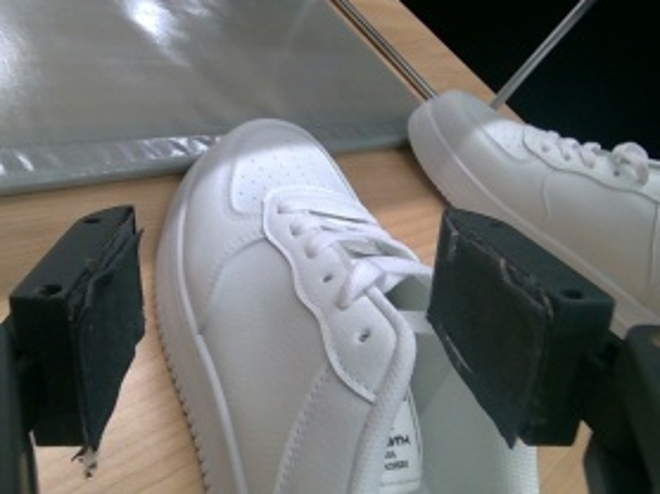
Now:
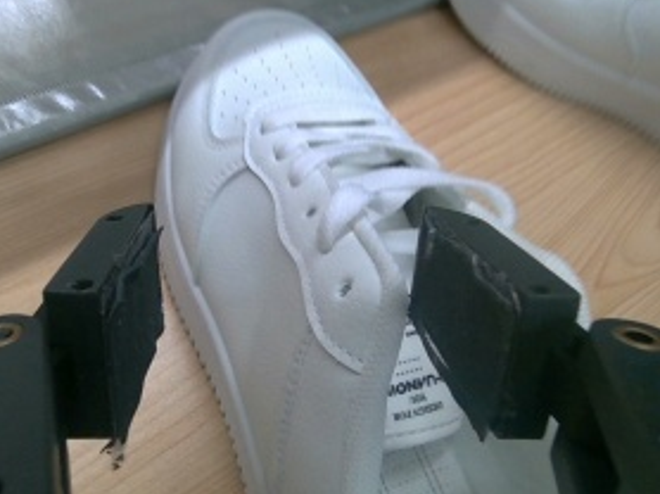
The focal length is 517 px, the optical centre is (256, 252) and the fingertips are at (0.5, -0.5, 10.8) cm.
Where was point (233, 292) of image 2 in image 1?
[239, 340]
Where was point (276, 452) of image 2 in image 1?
[279, 479]
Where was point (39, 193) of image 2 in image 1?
[51, 230]
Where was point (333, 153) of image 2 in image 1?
[341, 238]
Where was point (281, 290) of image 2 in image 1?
[294, 338]
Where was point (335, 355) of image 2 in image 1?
[353, 387]
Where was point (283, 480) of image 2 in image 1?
out of view
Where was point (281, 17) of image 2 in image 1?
[290, 128]
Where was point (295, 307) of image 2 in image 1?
[311, 351]
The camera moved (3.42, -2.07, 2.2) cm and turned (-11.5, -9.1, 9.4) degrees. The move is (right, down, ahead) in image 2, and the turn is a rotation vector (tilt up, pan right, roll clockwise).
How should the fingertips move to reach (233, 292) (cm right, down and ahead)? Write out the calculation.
Match in image 1: (239, 340)
Lens distortion: small
With the camera's turn undone = (239, 340) rotated by (11.5, 9.1, -9.4) degrees = (327, 231)
Shift in x = 327 − 233 = 94 px
Pixels from centre = 327 − 256 = 71 px
Depth = (focal length × move right − pixels from centre × move ahead) / shift = (517 × 3.42 − 71 × 2.2) / 94 = (1768.14 − 156.2) / 94 = 1611.94 / 94 = 17.1 cm
Right of the camera = (x − centre x) × depth / focal length = (233 − 256) × 17.1 / 517 = -0.8 cm
Down from the camera = (y − centre y) × depth / focal length = (292 − 252) × 17.1 / 517 = 1.3 cm
From the fingertips = (right, down, depth) − fingertips = (-0.8, 1.3, 17.1) − (0.5, -0.5, 10.8) = (-1.3, 1.8, 6.3) cm
Is that point where the fingertips would close? no
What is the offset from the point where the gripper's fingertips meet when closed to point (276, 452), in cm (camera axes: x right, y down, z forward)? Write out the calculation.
Match in image 1: (279, 479)
Lens distortion: small
With the camera's turn undone = (279, 479) rotated by (11.5, 9.1, -9.4) degrees = (386, 355)
Shift in x = 386 − 276 = 110 px
Pixels from centre = 386 − 256 = 130 px
Depth = (focal length × move right − pixels from centre × move ahead) / shift = (517 × 3.42 − 130 × 2.2) / 110 = (1768.14 − 286) / 110 = 1482.14 / 110 = 13.5 cm
Right of the camera = (x − centre x) × depth / focal length = (276 − 256) × 13.5 / 517 = 0.5 cm
Down from the camera = (y − centre y) × depth / focal length = (452 − 252) × 13.5 / 517 = 5.2 cm
From the fingertips = (right, down, depth) − fingertips = (0.5, 5.2, 13.5) − (0.5, -0.5, 10.8) = (0.0, 5.7, 2.7) cm
Is that point where the fingertips would close? no
